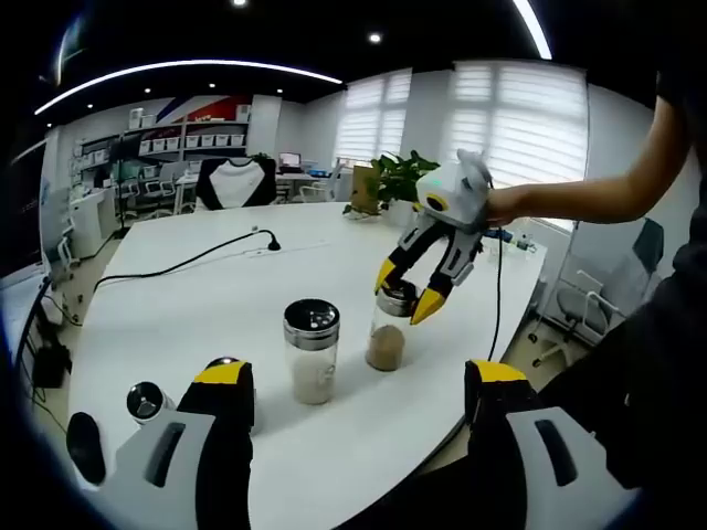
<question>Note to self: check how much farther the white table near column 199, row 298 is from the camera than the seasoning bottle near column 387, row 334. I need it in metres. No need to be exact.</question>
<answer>0.09</answer>
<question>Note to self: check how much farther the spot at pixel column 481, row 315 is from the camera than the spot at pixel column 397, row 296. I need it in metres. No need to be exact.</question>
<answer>0.19</answer>
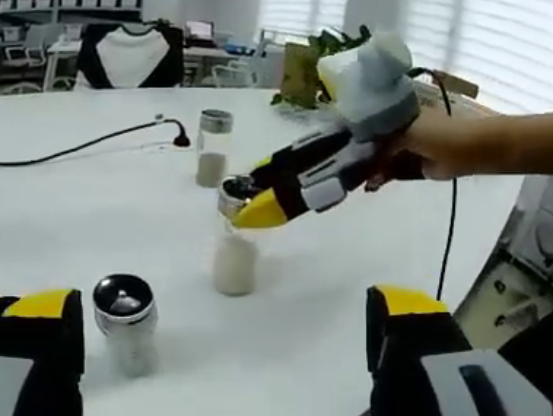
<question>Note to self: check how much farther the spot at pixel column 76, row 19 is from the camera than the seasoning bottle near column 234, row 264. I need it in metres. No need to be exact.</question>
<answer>2.89</answer>
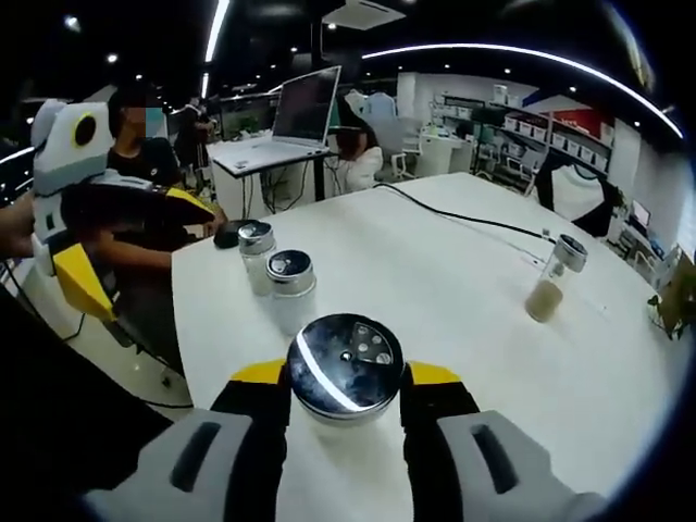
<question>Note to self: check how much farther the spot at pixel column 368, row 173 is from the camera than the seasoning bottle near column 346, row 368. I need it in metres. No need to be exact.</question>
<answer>1.90</answer>
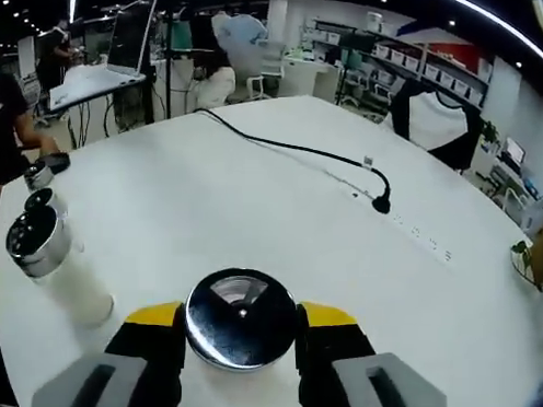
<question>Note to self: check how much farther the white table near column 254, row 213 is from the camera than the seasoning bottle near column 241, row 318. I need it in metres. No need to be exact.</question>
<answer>0.23</answer>
